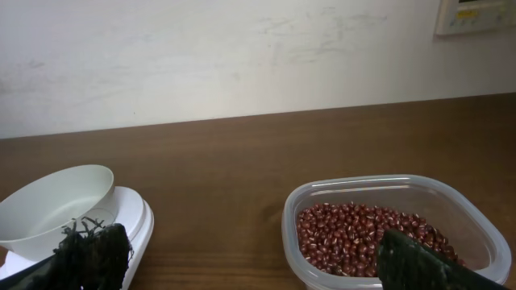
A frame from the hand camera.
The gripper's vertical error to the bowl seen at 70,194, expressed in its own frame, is 12.4 centimeters down.
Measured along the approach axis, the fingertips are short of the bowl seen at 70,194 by 20.1 centimeters.
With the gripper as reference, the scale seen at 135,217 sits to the left.
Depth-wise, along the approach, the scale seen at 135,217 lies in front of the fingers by 17.4 centimeters.
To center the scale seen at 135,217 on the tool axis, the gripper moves 14.6 centimeters to the left and 13.7 centimeters down.
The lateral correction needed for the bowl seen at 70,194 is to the left.
